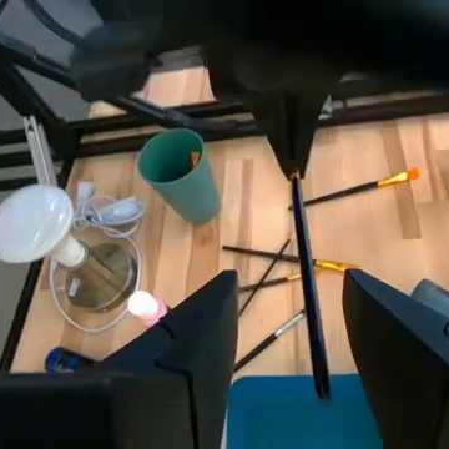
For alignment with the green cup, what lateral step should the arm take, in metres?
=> 0.108m left
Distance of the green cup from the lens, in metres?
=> 0.493m
